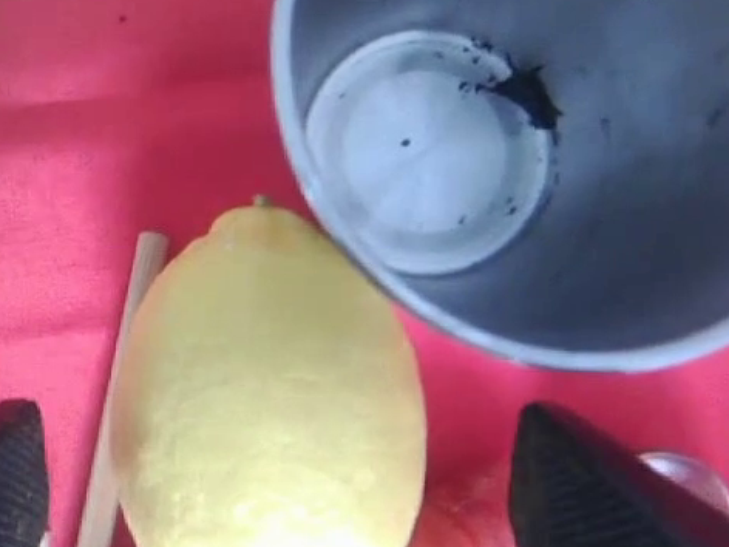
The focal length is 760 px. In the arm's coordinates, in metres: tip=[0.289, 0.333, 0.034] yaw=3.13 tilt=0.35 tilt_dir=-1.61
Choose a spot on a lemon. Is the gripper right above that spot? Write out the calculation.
Lemon: pixel (271, 427)
Where the gripper would land: (286, 457)
Error right in the image ≈ -0.003 m
Error up in the image ≈ 0.006 m
Image right, in the arm's axes = (cos(yaw), sin(yaw)) = (cos(3.13), sin(3.13)) = (-1.000, 0.012)
Image up, in the arm's axes = (-sin(yaw), cos(yaw)) = (-0.012, -1.000)
Move = error right · image right + error up · image up = -0.003 · (-1.000, 0.012) + 0.006 · (-0.012, -1.000) = (0.003, -0.006) m
Goal = tip + move = (0.289, 0.333) + (0.003, -0.006) = (0.292, 0.327) m
Length of the move = √(0.003² + (-0.006)²) = 0.007 m
Lined up (within 0.02 m)? 0.007 < 0.02, so yes
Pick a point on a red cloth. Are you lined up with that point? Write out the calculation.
Red cloth: pixel (27, 84)
Where the gripper would land: (286, 457)
Error right in the image ≈ -0.056 m
Error up in the image ≈ 0.066 m
Image right, in the arm's axes = (cos(yaw), sin(yaw)) = (cos(3.13), sin(3.13)) = (-1.000, 0.012)
Image up, in the arm's axes = (-sin(yaw), cos(yaw)) = (-0.012, -1.000)
Move = error right · image right + error up · image up = -0.056 · (-1.000, 0.012) + 0.066 · (-0.012, -1.000) = (0.055, -0.067) m
Goal = tip + move = (0.289, 0.333) + (0.055, -0.067) = (0.344, 0.266) m
Length of the move = √(0.055² + (-0.067)²) = 0.087 m
Lined up (within 0.02 m)? 0.087 ≥ 0.02, so no
